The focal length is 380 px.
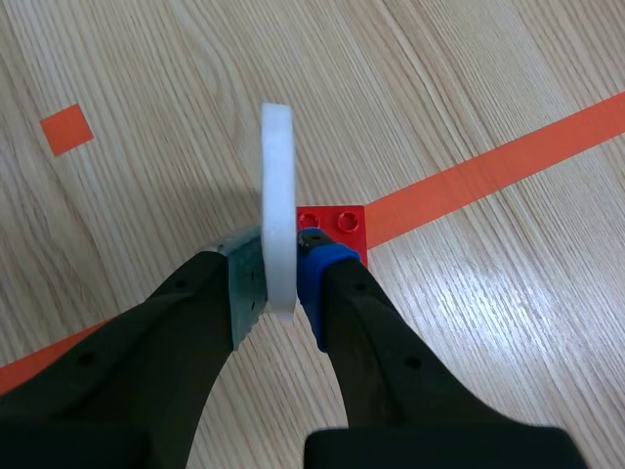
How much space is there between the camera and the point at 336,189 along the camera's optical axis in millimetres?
189

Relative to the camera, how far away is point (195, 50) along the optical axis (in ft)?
0.646

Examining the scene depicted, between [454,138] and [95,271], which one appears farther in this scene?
[454,138]

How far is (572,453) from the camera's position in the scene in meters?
0.044

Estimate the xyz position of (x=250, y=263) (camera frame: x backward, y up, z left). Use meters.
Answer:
(-0.113, -0.009, 0.020)

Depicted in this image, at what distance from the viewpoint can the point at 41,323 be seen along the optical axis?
0.560 feet

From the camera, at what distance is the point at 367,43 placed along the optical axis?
0.666 ft

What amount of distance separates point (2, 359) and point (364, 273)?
0.174 metres

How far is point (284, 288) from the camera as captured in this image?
10.1 centimetres

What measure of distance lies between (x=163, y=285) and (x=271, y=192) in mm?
33

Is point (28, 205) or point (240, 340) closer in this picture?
point (240, 340)

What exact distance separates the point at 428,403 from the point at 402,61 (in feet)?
0.620

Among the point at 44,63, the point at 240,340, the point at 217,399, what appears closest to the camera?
the point at 240,340

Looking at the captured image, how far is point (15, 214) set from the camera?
178 mm

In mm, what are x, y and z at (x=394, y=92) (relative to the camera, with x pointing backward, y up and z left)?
(-199, 73, -39)

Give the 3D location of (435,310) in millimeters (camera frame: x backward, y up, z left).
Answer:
(-183, -37, -56)

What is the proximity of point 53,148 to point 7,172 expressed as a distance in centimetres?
2.4

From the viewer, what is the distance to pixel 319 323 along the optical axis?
4.09 inches

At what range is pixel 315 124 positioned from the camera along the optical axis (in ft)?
0.636

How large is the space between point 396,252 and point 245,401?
98 mm

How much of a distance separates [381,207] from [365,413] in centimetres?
12.8

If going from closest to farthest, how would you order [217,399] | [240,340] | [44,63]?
1. [240,340]
2. [217,399]
3. [44,63]
